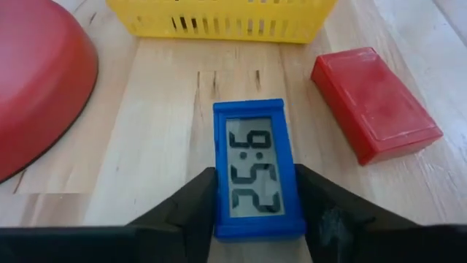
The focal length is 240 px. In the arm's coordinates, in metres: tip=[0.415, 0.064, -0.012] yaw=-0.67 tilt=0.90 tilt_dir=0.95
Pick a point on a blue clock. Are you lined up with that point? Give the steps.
Blue clock: at (257, 167)
Where the gripper would land if lowered straight down: (257, 175)
Gap right in the image ≈ 0.000 m
Gap up in the image ≈ -0.001 m
Image right, in the arm's axes = (cos(yaw), sin(yaw)) = (cos(-0.67), sin(-0.67)) = (0.784, -0.621)
Image up, in the arm's axes = (-sin(yaw), cos(yaw)) = (0.621, 0.784)
Move = gap right × image right + gap up × image up = 0.000 × (0.784, -0.621) + (-0.001) × (0.621, 0.784) = (-0.001, -0.001) m
New position = tip + move = (0.415, 0.064) + (-0.001, -0.001) = (0.414, 0.063) m
Length of the move = √((-0.001)² + (-0.001)²) = 0.001 m
Lined up (within 0.02 m)? 0.001 < 0.02, so yes
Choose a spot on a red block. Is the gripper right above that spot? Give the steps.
Red block: at (373, 102)
Where the gripper would land if lowered straight down: (257, 175)
Gap right in the image ≈ 0.055 m
Gap up in the image ≈ 0.027 m
Image right, in the arm's axes = (cos(yaw), sin(yaw)) = (cos(-0.67), sin(-0.67)) = (0.784, -0.621)
Image up, in the arm's axes = (-sin(yaw), cos(yaw)) = (0.621, 0.784)
Move = gap right × image right + gap up × image up = 0.055 × (0.784, -0.621) + 0.027 × (0.621, 0.784) = (0.060, -0.013) m
New position = tip + move = (0.415, 0.064) + (0.060, -0.013) = (0.475, 0.051) m
Length of the move = √(0.060² + (-0.013)²) = 0.061 m
Lined up (within 0.02 m)? 0.061 ≥ 0.02, so no
